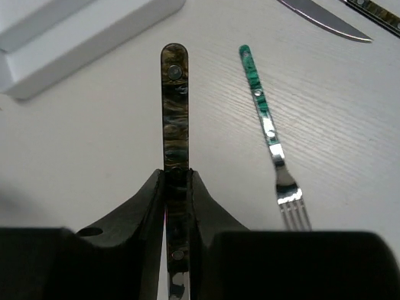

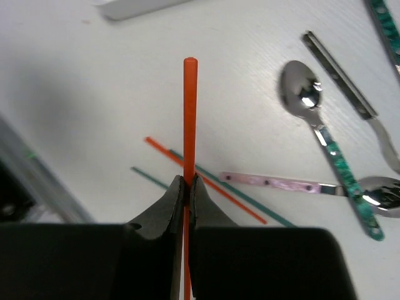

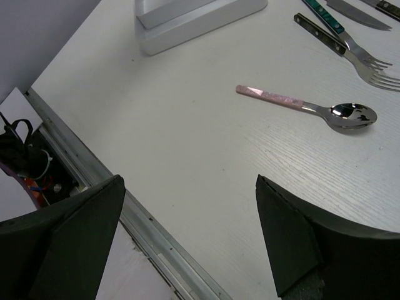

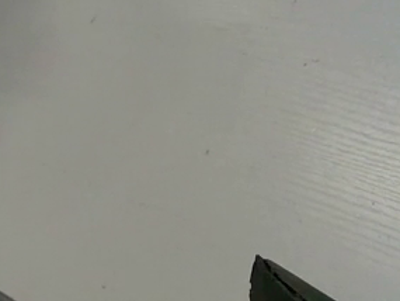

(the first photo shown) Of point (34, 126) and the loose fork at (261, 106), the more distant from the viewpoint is point (34, 126).
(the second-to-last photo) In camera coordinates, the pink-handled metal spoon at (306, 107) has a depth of fifteen inches.
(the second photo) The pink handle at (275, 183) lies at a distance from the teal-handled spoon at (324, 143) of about three inches.
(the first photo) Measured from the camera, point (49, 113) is sixteen inches away.
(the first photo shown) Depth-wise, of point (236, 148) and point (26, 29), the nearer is point (236, 148).
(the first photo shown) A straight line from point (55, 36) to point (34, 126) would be five inches long.
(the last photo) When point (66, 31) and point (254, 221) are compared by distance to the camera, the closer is point (254, 221).
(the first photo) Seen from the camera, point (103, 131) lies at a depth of fifteen inches.
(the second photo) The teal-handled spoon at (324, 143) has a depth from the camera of eleven inches.
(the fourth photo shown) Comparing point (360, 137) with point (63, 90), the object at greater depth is point (63, 90).
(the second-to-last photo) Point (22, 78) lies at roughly twenty-six inches from the camera.
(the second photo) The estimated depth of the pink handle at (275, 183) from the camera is twelve inches.
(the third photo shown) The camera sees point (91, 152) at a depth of twenty inches.
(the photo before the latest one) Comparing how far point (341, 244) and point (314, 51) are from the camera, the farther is point (314, 51).
